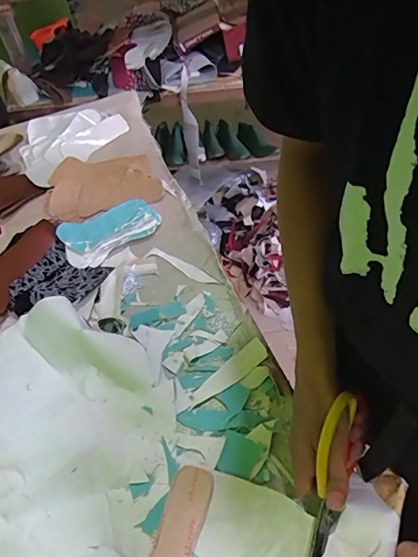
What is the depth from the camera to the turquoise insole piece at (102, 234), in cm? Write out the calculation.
Edges: (65, 250), (161, 218)
Physical span across the view ≈ 18.6 cm
Span in the image = √((161 − 65)² + (250 − 218)²) = 101 px
Focal length ≈ 440 px
Depth = focal length × physical span ÷ span in the image = 440 × 18.6 ÷ 101 = 81.0 cm
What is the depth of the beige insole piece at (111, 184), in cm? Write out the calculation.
Edges: (48, 192), (164, 188)
Physical span across the view ≈ 22.9 cm
Span in the image = √((164 − 48)² + (192 − 188)²) = 116 px
Depth = focal length × physical span ÷ span in the image = 440 × 22.9 ÷ 116 = 86.9 cm
